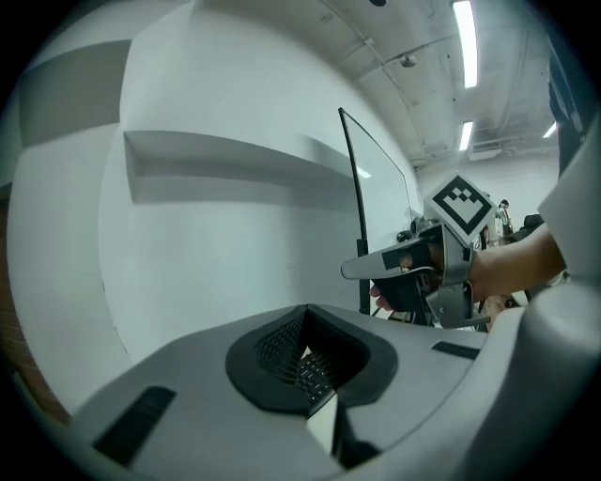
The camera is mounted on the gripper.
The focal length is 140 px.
| the surface at (x=368, y=188) distance to camera (meters) | 0.526 |
| depth to the surface at (x=279, y=316) (meters) | 0.090 |
| depth at the surface at (x=209, y=183) (meters) | 0.425 |
| the surface at (x=401, y=147) observed depth (meters) | 2.532 |
| lens-to-surface at (x=365, y=116) distance (meters) | 1.183 |
| the surface at (x=382, y=132) depth from viewpoint (meters) | 1.538 |
| the surface at (x=193, y=331) range from camera (meters) | 0.358 |
